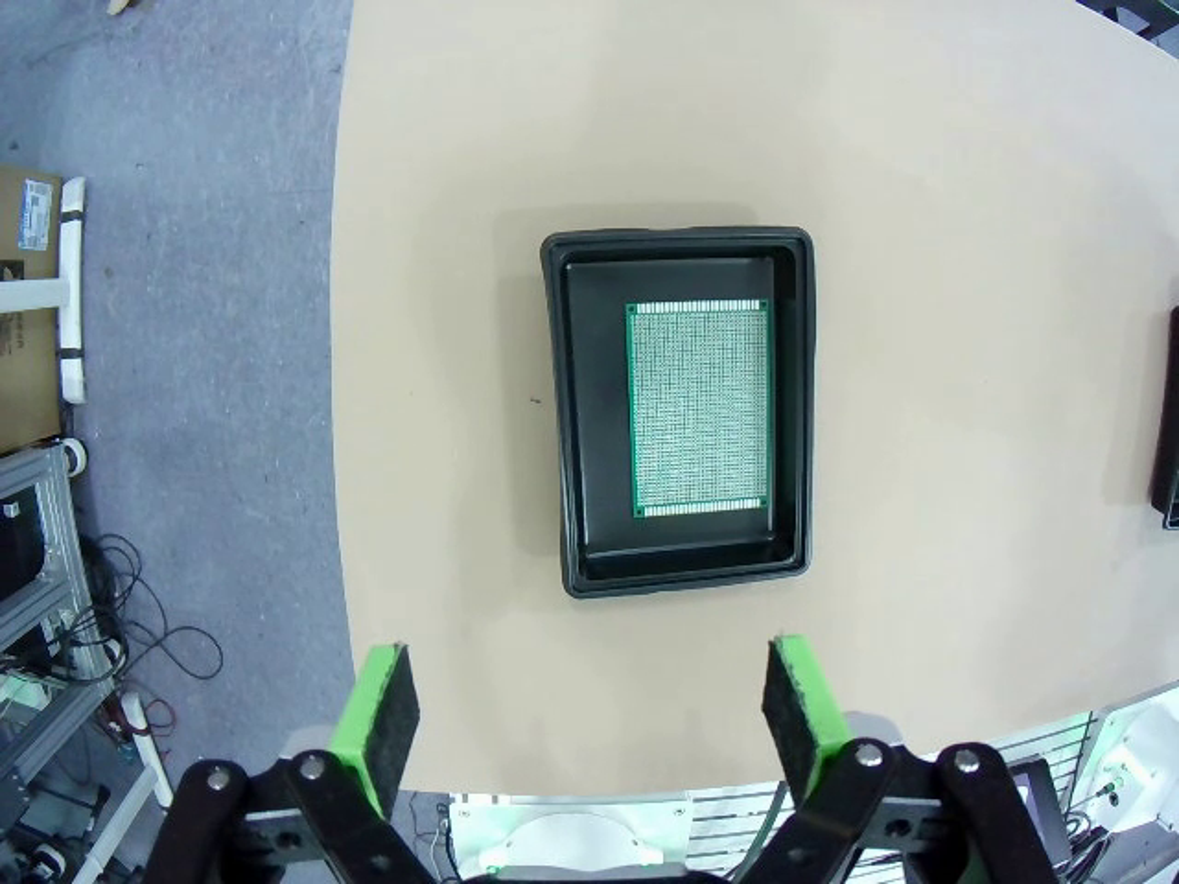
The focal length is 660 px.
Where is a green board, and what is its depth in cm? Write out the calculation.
Pixel: (697, 354)
Endpoints: (697, 301), (703, 512)
Apparent size = √((703 − 697)² + (512 − 301)²) = 211 px
Actual size ≈ 11.9 cm
Distance from the camera = focal length × actual size / apparent size = 660 × 11.9 / 211 = 37.2 cm
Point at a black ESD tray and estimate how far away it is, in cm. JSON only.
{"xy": [599, 271], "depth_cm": 33.7}
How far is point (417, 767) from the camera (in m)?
0.405
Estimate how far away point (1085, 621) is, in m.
0.431
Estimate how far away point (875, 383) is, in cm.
36.8
